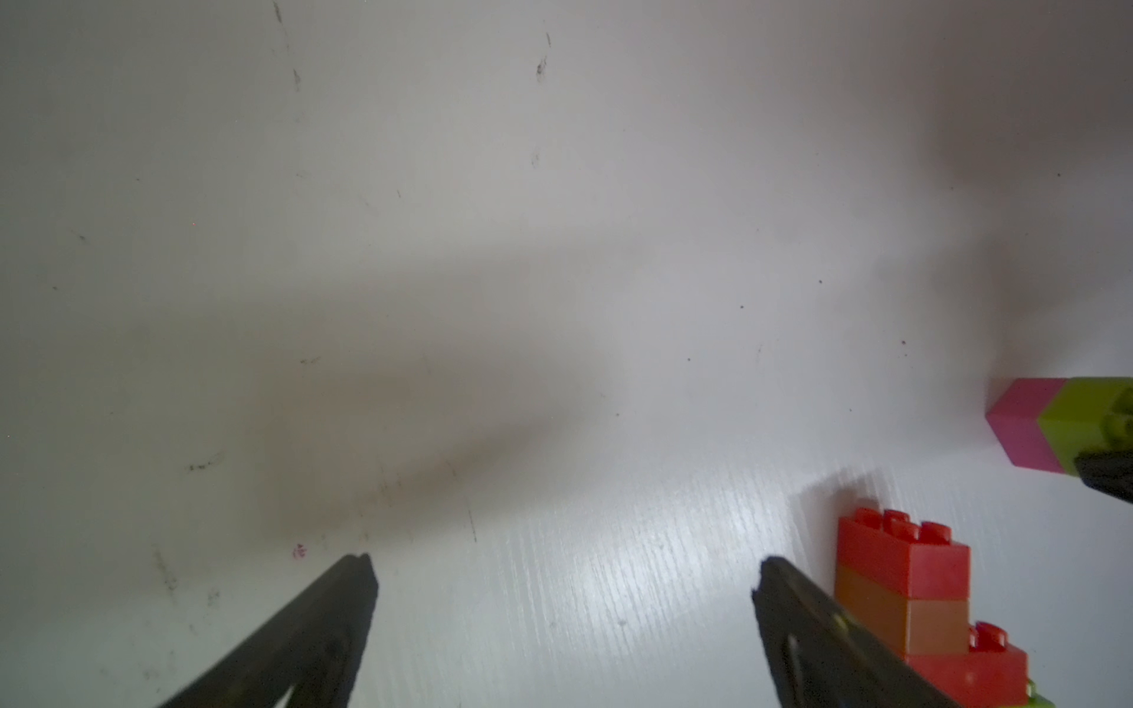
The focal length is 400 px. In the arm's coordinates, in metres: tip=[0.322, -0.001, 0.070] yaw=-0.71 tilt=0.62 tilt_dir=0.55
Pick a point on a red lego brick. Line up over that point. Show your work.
Red lego brick: pixel (906, 556)
Going straight down, the gripper lands at: (532, 510)
Gap right in the picture ~ 0.143 m
Gap up in the picture ~ -0.018 m
Picture right, in the arm's axes = (cos(yaw), sin(yaw)) = (cos(-0.71), sin(-0.71)) = (0.758, -0.652)
Picture up, in the arm's axes = (-sin(yaw), cos(yaw)) = (0.652, 0.758)
Move = gap right * picture right + gap up * picture up = 0.143 * (0.758, -0.652) + (-0.018) * (0.652, 0.758) = (0.097, -0.107) m
Goal = tip + move = (0.322, -0.001) + (0.097, -0.107) = (0.419, -0.108) m
Length of the move = sqrt(0.097**2 + (-0.107)**2) = 0.144 m
Lined up before the move (within 0.02 m)? 0.144 >= 0.02, so no
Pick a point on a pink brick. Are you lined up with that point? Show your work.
Pink brick: pixel (1012, 416)
Going straight down, the gripper lands at: (532, 510)
Gap right in the picture ~ 0.239 m
Gap up in the picture ~ 0.032 m
Picture right, in the arm's axes = (cos(yaw), sin(yaw)) = (cos(-0.71), sin(-0.71)) = (0.758, -0.652)
Picture up, in the arm's axes = (-sin(yaw), cos(yaw)) = (0.652, 0.758)
Move = gap right * picture right + gap up * picture up = 0.239 * (0.758, -0.652) + 0.032 * (0.652, 0.758) = (0.202, -0.132) m
Goal = tip + move = (0.322, -0.001) + (0.202, -0.132) = (0.524, -0.133) m
Length of the move = sqrt(0.202**2 + (-0.132)**2) = 0.241 m
Lined up (within 0.02 m)? 0.241 >= 0.02, so no
